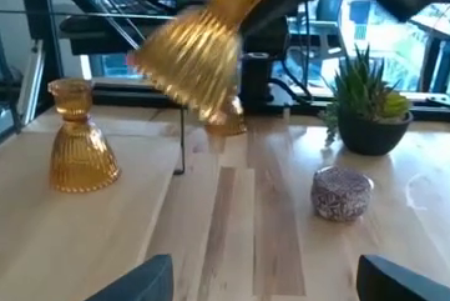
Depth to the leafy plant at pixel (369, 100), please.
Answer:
Estimated at 54.0 centimetres.
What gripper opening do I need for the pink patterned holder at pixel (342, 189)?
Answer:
Just about 5.8 centimetres.
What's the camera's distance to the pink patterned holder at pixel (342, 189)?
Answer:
Roughly 41.0 centimetres from the viewpoint.
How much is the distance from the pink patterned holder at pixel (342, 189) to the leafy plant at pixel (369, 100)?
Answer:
approx 19.3 centimetres
